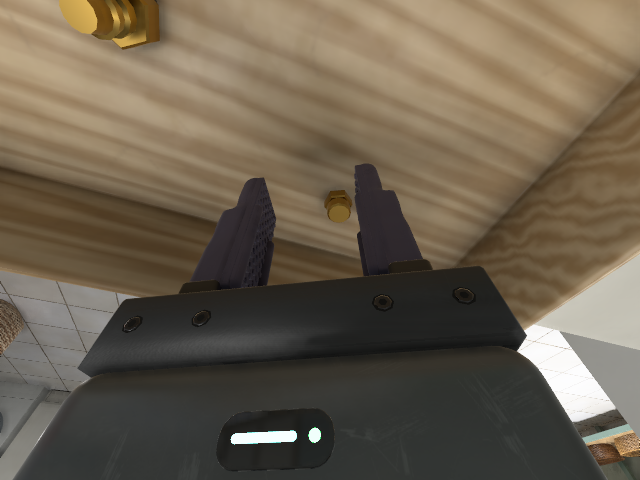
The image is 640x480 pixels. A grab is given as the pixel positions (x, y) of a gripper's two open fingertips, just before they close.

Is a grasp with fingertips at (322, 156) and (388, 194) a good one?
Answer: No

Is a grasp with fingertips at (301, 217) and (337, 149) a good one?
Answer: No

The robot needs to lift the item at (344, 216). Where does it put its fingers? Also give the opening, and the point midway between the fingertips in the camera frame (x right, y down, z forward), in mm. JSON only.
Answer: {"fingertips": [[311, 203], [364, 198]], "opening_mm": 42, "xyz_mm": [14, -30, 214]}

